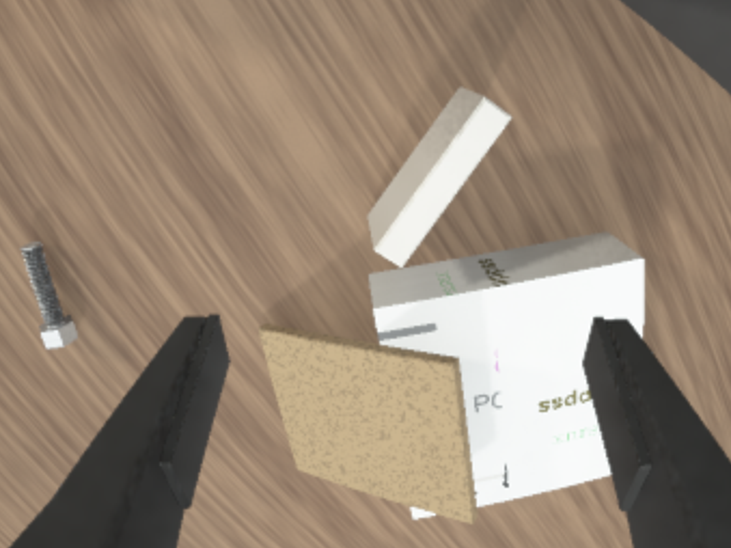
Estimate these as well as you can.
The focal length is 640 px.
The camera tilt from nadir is 21°.
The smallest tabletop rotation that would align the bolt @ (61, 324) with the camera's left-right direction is 81°.
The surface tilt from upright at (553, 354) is 90°.
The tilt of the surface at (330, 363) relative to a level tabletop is 38°.
